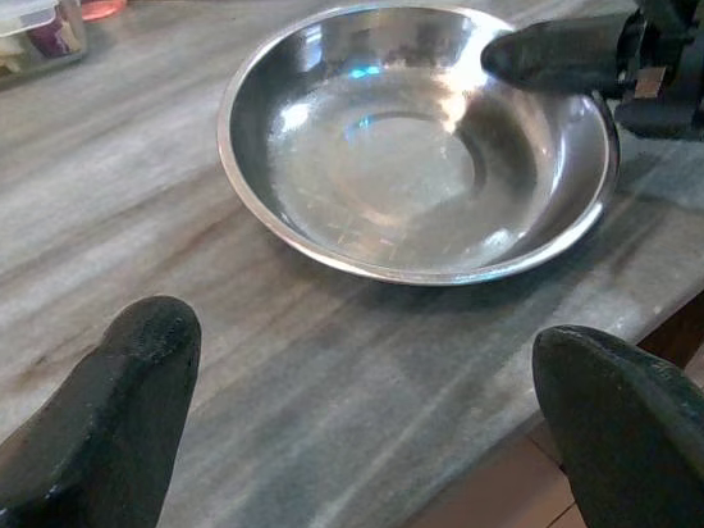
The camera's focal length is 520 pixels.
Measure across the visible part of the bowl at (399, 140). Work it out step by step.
Actual size ≈ 15.8 cm
Edges: (219, 118), (616, 168)
Size in pixels = √((616 − 219)² + (168 − 118)²) = 400 px
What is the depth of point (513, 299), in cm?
19.2
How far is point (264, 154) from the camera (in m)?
0.238
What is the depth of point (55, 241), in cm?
23.3
